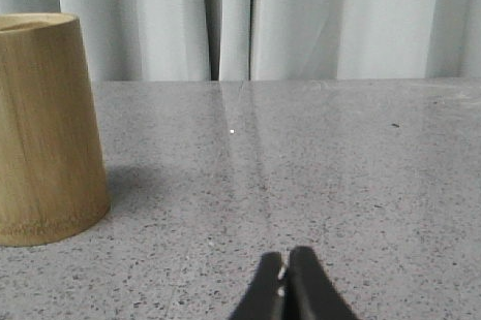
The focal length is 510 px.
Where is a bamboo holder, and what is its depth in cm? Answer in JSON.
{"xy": [29, 146], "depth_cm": 28.5}
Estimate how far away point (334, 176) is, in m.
0.40
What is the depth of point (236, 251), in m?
0.30
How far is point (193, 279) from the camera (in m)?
0.28
